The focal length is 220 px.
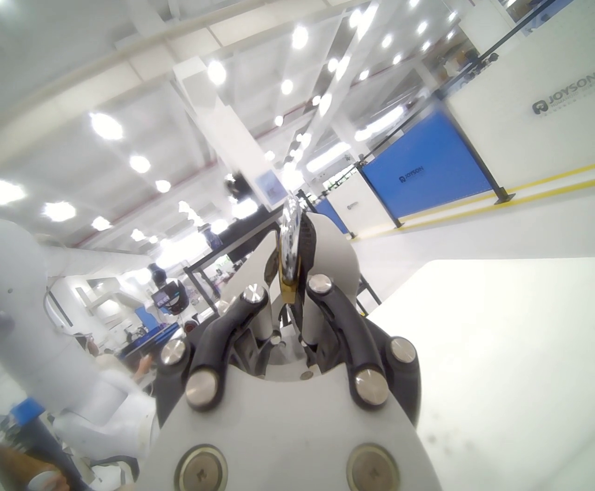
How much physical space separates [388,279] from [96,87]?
3.226 m

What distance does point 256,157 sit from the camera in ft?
7.724

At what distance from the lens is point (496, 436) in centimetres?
23.9

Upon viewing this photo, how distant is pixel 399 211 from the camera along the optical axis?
3.226 m

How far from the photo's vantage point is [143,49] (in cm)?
181.1

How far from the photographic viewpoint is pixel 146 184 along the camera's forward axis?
11.800 ft

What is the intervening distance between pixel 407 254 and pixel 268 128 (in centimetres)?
329.4

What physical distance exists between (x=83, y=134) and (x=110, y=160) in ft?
1.918

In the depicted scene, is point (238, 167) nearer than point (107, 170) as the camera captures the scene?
Yes

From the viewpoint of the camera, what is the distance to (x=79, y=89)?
1680mm

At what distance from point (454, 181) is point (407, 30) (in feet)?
10.952

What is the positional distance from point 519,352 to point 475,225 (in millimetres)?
2072

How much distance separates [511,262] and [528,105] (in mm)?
1798

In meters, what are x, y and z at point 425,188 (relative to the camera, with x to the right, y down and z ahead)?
(1.503, -0.674, 2.605)

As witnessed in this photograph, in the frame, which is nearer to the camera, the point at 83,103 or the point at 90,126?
the point at 83,103

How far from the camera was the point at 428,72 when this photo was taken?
14.194 feet

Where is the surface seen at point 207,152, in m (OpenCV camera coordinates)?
(-1.608, -1.642, 3.817)

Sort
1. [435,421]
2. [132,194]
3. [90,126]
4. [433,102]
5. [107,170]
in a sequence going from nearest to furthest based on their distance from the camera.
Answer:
[435,421] → [433,102] → [90,126] → [107,170] → [132,194]

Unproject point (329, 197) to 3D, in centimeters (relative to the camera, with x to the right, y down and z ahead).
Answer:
(62.8, -99.4, 457.5)

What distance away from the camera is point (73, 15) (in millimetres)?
1395

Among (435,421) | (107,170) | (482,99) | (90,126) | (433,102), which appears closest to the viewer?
(435,421)

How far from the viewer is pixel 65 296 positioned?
3326mm
